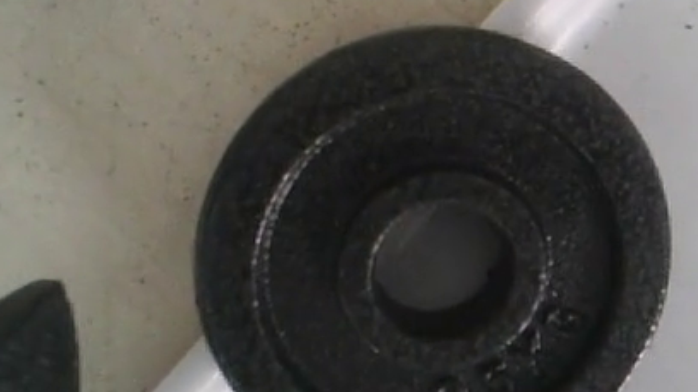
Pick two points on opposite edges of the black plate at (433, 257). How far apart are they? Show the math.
Physical span ≈ 8.8 cm
Edge pixels: (197, 256), (668, 256)
Span in the image = 668 - 197 = 471 px
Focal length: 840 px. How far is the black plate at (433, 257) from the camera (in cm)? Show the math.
Depth = focal length × physical span / span in the image = 840 × 8.8 / 471 = 15.7 cm
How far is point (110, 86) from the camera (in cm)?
17.9
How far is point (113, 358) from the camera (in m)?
0.18
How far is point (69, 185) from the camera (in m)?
0.18
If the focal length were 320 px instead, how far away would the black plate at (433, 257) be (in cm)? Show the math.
Depth = focal length × physical span / span in the image = 320 × 8.8 / 471 = 6.0 cm
